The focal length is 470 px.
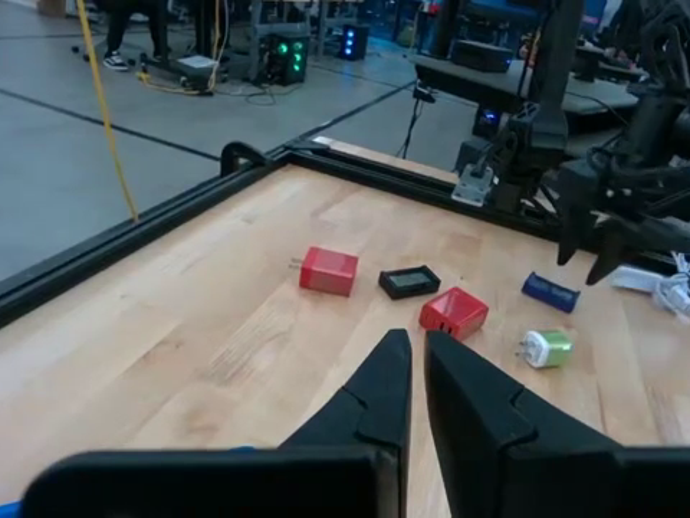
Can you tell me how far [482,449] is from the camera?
0.216 ft

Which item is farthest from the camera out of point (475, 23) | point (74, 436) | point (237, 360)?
point (475, 23)

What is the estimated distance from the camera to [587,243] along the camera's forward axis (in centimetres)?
66.7

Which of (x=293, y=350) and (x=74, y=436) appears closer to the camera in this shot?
(x=74, y=436)

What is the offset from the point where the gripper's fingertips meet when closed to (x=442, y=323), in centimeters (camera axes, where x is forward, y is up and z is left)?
(34.4, -4.3, -7.9)

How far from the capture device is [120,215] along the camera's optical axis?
7.337ft

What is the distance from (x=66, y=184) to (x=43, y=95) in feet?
5.148

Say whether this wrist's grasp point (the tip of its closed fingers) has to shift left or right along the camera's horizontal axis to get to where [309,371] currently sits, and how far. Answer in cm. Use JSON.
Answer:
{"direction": "left", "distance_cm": 4.6}

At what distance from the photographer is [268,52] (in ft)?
15.499

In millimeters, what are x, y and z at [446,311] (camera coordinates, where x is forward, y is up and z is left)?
(455, -52, -101)

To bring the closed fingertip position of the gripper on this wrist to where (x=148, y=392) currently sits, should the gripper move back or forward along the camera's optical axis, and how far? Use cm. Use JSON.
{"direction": "forward", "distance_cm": 24.9}

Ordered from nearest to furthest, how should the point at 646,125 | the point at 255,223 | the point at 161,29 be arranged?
the point at 646,125
the point at 255,223
the point at 161,29

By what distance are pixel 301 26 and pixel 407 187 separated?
4.743 metres

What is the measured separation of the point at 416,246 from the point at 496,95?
611 millimetres

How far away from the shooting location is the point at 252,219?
2.015ft

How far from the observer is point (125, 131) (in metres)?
3.168

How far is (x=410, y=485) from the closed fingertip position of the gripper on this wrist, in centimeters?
25.1

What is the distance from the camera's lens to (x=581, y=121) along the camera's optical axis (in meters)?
0.956

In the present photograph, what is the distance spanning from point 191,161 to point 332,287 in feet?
8.703

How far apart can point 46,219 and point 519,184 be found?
211.5cm

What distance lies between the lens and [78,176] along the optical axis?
2.508 metres

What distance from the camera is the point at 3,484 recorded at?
0.940 feet

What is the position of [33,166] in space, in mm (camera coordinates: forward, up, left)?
(2526, 485, 1627)

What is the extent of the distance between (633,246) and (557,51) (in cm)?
29.8

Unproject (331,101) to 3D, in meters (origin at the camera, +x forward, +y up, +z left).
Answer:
(4.629, 1.552, 0.126)

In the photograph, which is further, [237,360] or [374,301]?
[374,301]

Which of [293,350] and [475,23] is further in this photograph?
[475,23]
